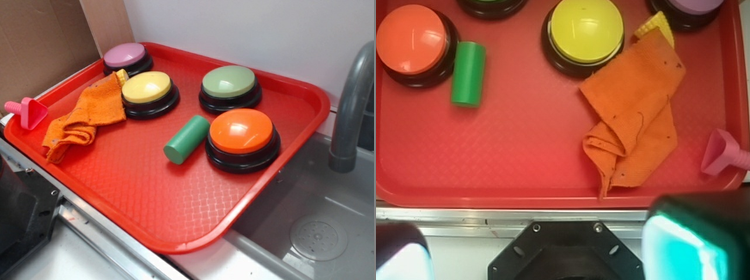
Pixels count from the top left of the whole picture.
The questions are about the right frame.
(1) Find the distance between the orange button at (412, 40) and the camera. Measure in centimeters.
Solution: 26.7 centimeters
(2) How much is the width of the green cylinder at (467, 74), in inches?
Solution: 1.1 inches
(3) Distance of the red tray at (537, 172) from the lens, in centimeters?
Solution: 29.1 centimeters
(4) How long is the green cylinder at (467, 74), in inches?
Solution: 2.5 inches
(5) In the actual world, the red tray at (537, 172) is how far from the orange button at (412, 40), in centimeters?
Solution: 17.8 centimeters
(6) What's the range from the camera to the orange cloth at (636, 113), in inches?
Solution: 10.6 inches
